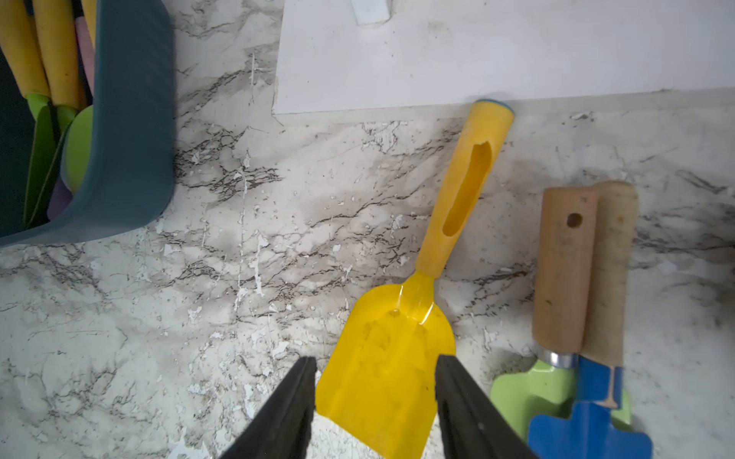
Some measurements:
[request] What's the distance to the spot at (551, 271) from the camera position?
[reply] 13.2 cm
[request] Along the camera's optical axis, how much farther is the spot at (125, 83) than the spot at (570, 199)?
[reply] 6.7 cm
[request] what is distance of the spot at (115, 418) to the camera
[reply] 21.9 cm
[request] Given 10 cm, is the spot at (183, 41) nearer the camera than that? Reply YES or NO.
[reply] NO
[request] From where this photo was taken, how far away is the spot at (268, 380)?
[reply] 19.0 cm
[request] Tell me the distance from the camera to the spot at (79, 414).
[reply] 22.8 cm
